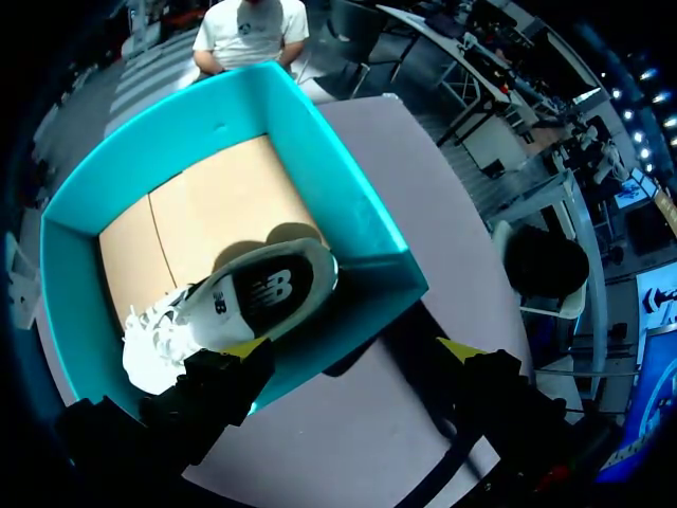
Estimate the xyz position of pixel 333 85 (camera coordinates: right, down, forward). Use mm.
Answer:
(-159, -1410, 1385)

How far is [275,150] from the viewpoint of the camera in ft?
0.95

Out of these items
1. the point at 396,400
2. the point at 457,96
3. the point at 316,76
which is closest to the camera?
the point at 396,400

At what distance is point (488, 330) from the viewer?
0.37 m

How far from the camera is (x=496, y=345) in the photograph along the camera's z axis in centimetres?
36.8

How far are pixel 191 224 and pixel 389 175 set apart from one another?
0.32 m

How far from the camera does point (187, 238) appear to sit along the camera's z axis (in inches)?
9.14

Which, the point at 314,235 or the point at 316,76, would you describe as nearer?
the point at 314,235

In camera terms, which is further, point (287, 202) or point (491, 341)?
point (491, 341)

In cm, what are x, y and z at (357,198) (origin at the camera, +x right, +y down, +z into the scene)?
(0.3, -5.2, 18.3)

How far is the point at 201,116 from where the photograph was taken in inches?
7.05

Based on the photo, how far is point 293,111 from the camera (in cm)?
18.9

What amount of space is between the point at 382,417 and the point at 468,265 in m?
0.30

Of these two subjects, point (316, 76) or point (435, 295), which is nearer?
point (435, 295)

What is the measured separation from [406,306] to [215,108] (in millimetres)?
300

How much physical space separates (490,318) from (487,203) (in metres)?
1.64

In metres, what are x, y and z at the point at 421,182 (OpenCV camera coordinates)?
(0.124, -0.142, 0.377)

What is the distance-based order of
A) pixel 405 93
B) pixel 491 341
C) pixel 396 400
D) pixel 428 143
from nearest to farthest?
pixel 396 400 < pixel 491 341 < pixel 428 143 < pixel 405 93

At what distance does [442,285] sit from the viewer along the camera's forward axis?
34.4cm

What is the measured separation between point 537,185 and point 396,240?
6.391ft

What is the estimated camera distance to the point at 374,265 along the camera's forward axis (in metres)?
0.22

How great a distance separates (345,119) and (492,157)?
180.9 centimetres

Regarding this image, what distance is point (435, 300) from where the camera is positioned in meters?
0.33
